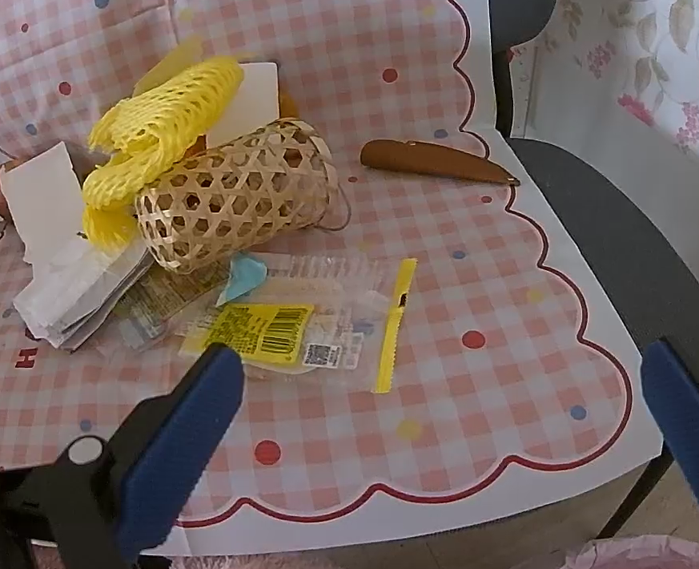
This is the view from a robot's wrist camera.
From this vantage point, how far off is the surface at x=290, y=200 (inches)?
13.5 in.
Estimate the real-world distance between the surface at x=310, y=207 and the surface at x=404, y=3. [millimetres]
224 mm.
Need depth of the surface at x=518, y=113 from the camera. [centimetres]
83.4 cm.
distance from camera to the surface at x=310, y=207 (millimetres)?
360 mm.
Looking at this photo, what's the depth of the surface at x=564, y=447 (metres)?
0.258 m.
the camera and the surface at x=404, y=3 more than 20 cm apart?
Yes.
